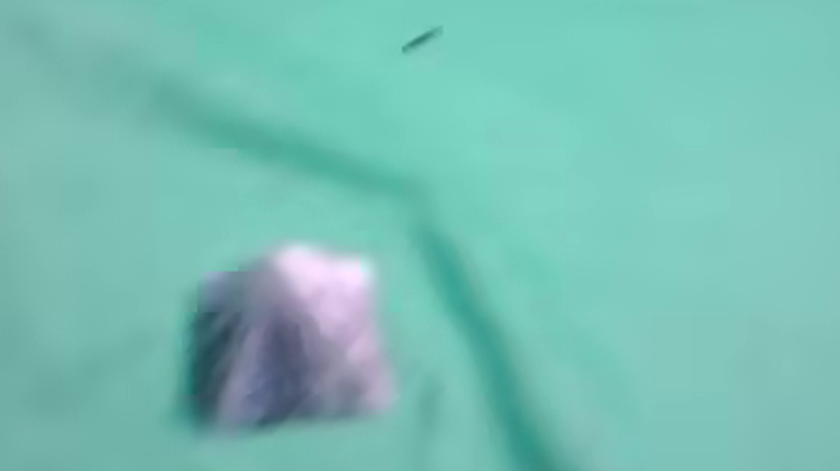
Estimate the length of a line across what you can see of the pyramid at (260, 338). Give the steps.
Real span ≈ 6.6 cm
Edge pixels: (187, 347), (380, 324)
Apparent span = √((380 − 187)² + (347 − 324)²) = 194 px
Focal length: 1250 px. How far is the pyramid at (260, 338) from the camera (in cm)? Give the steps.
Distance from the camera = focal length × real span ÷ apparent span = 1250 × 6.6 ÷ 194 = 42.5 cm
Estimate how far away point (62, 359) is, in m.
0.421
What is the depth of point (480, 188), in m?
0.477
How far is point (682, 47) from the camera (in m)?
0.528
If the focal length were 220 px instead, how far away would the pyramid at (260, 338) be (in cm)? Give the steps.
Distance from the camera = focal length × real span ÷ apparent span = 220 × 6.6 ÷ 194 = 7.5 cm
